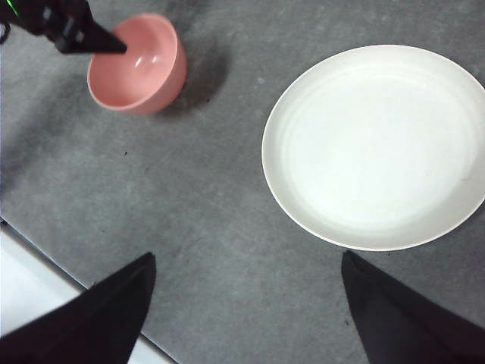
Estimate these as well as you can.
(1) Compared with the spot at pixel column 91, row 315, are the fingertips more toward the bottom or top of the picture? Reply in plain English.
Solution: The fingertips are closer to the top edge than the spot at pixel column 91, row 315.
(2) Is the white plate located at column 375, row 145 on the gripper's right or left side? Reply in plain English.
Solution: The white plate? right.
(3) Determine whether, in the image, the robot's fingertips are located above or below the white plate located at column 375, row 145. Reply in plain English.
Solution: In the image, the robot's fingertips are below the white plate located at column 375, row 145.
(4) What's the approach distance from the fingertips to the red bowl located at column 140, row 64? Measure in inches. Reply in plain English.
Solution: 14.3 inches or so.
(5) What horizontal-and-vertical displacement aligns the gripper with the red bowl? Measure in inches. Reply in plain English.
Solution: 5.5 inches to the left and 2.1 inches up, then it's aligned.
